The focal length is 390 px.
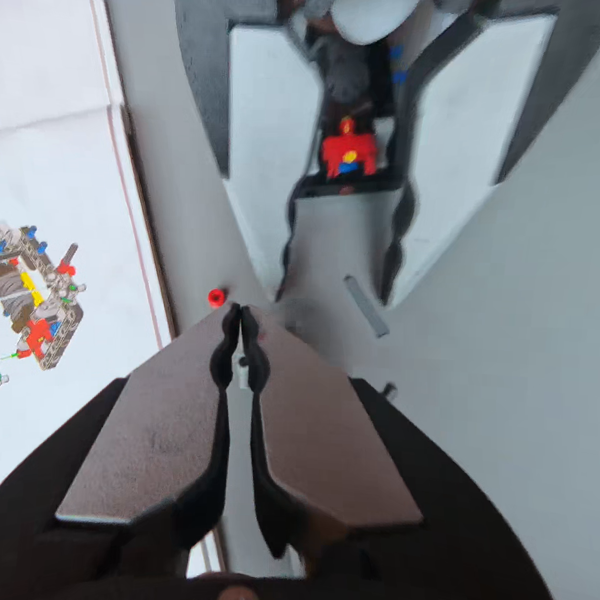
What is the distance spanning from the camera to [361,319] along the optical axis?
0.186 metres

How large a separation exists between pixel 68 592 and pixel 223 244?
0.161 metres

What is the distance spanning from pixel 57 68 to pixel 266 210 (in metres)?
0.167

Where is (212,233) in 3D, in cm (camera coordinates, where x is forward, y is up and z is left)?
(19.1, 3.2, 4.5)

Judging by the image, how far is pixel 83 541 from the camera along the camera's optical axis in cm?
5.3

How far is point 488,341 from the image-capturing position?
0.189m

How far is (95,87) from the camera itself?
0.671 ft

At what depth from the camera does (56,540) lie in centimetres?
5.2

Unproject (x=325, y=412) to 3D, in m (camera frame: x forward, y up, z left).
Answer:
(0.085, -0.026, -0.005)

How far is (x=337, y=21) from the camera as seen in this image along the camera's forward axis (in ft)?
0.419

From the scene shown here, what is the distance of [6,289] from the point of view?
165 millimetres

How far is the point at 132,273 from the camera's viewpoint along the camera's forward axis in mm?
171

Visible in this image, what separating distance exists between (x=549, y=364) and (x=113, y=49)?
0.269 meters

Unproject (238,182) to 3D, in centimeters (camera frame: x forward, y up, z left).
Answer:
(12.9, 3.7, 2.2)

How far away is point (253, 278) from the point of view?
186 mm
